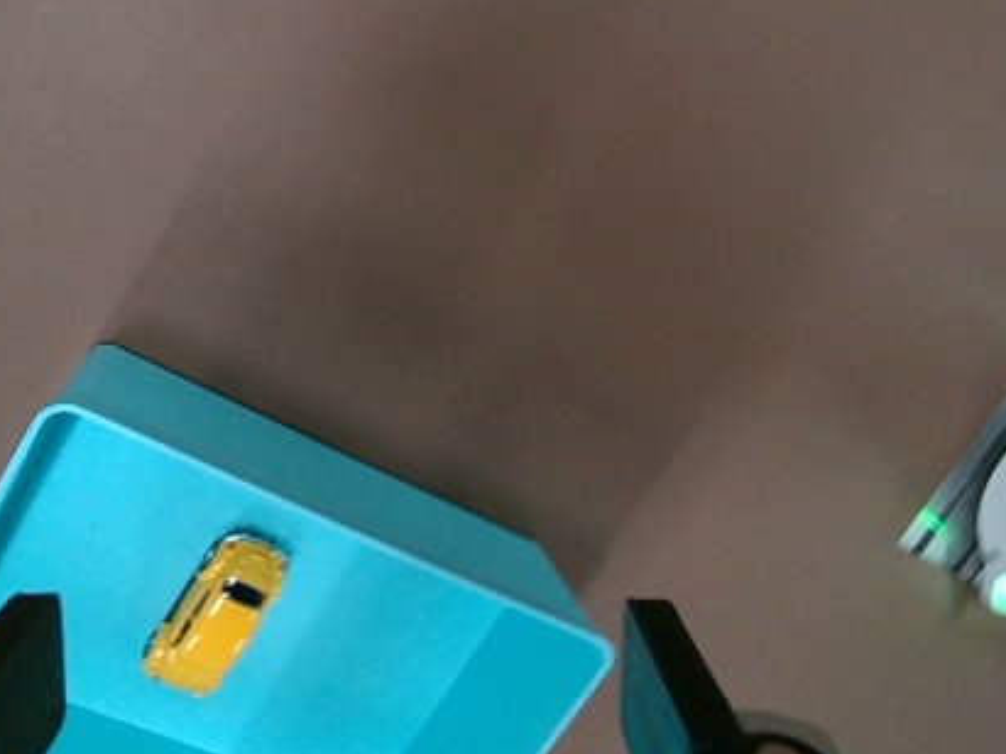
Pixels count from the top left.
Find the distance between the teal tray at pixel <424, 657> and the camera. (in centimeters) 60.6 cm
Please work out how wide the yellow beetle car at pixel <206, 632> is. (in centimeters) 4.5 cm
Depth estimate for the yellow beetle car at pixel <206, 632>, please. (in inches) 21.0 in
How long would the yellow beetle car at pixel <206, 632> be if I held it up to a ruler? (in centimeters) 10.0 cm
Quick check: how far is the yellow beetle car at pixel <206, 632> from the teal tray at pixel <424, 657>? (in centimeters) 15.1 cm
